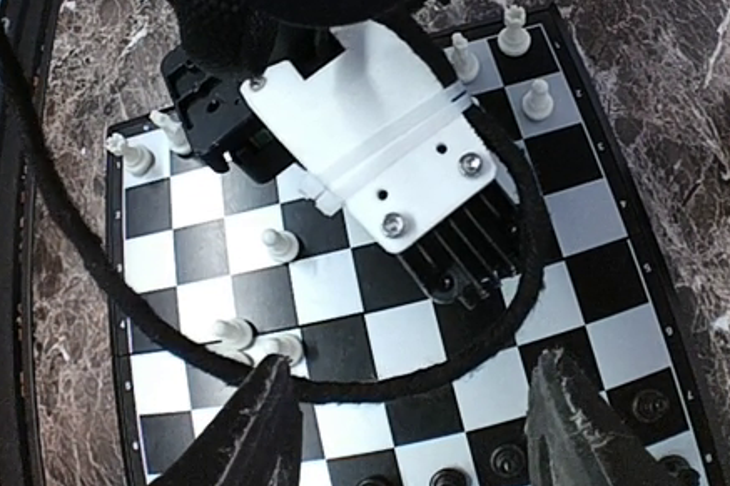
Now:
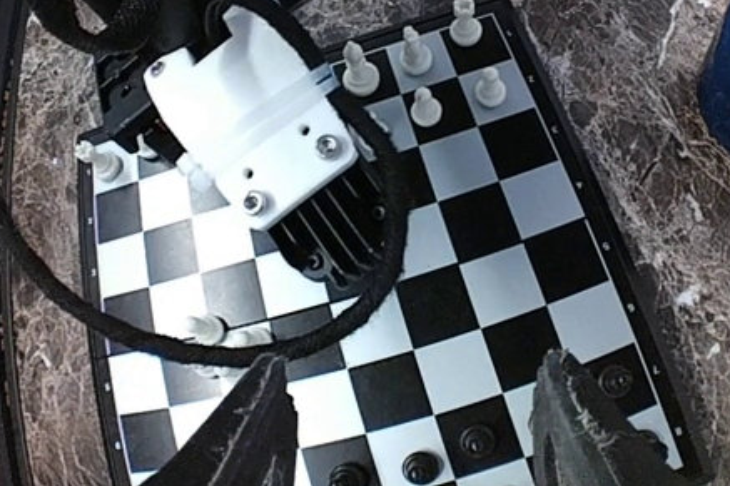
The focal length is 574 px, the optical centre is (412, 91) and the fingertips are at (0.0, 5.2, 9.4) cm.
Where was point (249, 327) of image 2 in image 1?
[279, 333]
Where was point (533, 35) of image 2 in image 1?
[581, 48]
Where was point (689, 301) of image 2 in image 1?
[725, 326]
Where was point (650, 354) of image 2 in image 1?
[685, 379]
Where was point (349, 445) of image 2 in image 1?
[377, 458]
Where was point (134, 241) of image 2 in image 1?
[163, 238]
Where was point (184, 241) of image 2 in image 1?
[215, 241]
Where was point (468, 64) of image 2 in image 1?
[515, 74]
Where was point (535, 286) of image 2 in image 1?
[574, 305]
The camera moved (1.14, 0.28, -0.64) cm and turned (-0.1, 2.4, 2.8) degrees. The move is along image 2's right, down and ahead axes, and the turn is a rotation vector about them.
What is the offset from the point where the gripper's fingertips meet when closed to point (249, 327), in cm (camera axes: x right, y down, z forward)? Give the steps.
Match in image 1: (279, 333)
Lens distortion: too large to triangulate
Depth by eye ≈ 25.2 cm
Right of the camera ≈ -7.8 cm
Down from the camera ≈ 11.3 cm
Offset = (right, down, depth) − fingertips = (-7.8, 11.3, 25.2) − (0.0, 5.2, 9.4) = (-7.8, 6.1, 15.8) cm
Between the fingers? no
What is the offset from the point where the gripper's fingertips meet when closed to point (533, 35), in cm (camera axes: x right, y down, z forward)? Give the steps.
Match in image 1: (581, 48)
Lens distortion: too large to triangulate
Depth by eye ≈ 33.3 cm
Right of the camera ≈ 7.2 cm
Down from the camera ≈ -3.3 cm
Offset = (right, down, depth) − fingertips = (7.2, -3.3, 33.3) − (0.0, 5.2, 9.4) = (7.2, -8.5, 23.9) cm
Between the fingers? no
